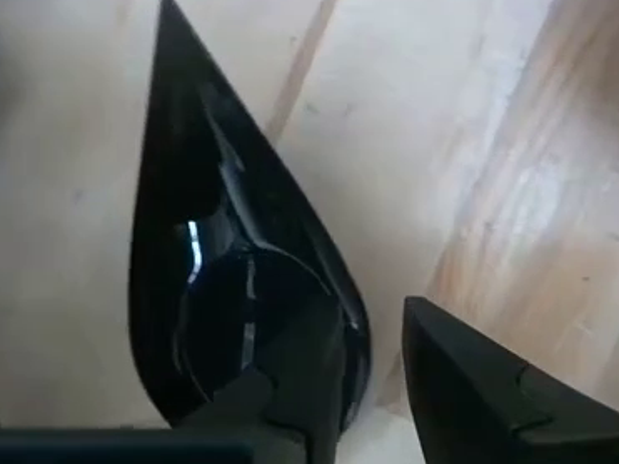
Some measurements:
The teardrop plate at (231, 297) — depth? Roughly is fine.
It's roughly 11 cm from the lens.
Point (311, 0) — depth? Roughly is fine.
It's roughly 12 cm from the lens.
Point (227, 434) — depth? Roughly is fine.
It's roughly 4 cm from the lens.
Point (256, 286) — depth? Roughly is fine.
It's roughly 11 cm from the lens.
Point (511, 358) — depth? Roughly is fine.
It's roughly 8 cm from the lens.
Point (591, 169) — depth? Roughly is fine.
It's roughly 11 cm from the lens.
